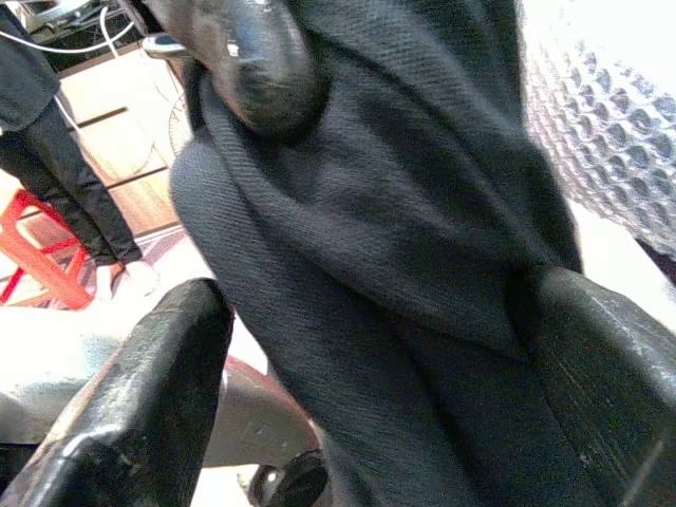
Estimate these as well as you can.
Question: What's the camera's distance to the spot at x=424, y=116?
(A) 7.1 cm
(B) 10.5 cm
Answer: A

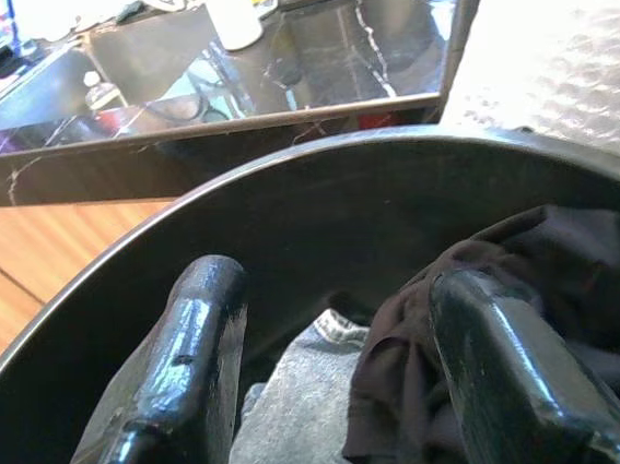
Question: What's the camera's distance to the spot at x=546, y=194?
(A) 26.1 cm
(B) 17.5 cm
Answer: B

